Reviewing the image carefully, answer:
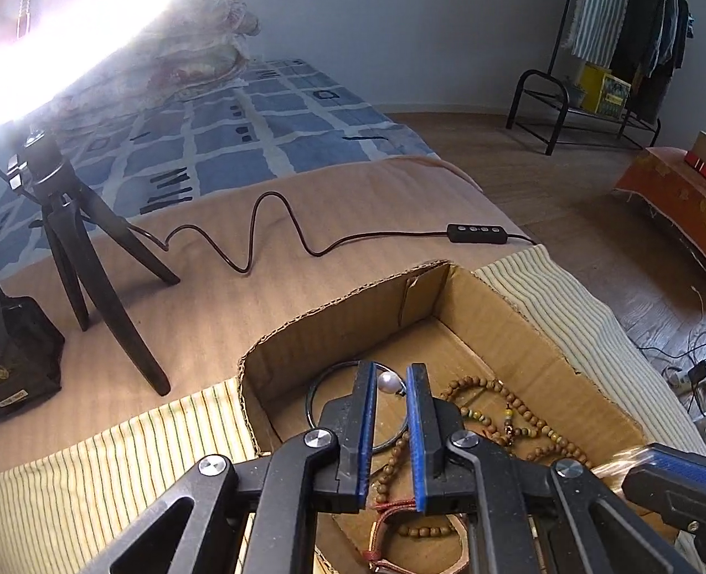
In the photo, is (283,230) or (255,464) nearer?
(255,464)

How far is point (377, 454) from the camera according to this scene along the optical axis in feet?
0.643

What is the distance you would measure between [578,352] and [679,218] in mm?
1331

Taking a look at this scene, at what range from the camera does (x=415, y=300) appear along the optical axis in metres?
0.247

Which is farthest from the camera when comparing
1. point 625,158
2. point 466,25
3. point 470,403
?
point 625,158

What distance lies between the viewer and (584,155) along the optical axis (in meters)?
1.490

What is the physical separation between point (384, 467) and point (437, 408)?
0.123 metres

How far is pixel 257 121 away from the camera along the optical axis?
0.624 metres

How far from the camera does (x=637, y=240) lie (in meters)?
0.965

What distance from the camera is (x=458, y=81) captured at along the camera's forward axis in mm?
1550

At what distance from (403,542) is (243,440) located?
0.121 metres

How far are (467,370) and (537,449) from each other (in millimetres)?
81

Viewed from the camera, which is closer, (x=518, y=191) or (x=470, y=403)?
(x=470, y=403)

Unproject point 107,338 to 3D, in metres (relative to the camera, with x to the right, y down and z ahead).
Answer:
(-0.230, 0.047, 0.254)

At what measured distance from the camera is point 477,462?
67 mm

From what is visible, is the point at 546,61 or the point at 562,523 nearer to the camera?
the point at 562,523

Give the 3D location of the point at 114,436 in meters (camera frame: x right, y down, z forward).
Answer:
(-0.180, 0.109, 0.189)

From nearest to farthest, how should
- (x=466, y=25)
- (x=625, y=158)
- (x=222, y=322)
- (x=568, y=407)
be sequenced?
(x=568, y=407)
(x=222, y=322)
(x=466, y=25)
(x=625, y=158)

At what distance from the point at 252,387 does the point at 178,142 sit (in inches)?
22.78

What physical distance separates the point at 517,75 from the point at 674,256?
1.384 meters

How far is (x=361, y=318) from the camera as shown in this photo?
22.7cm

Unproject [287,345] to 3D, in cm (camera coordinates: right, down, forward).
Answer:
(-4.0, 3.4, 19.9)

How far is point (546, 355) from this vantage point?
0.634 feet
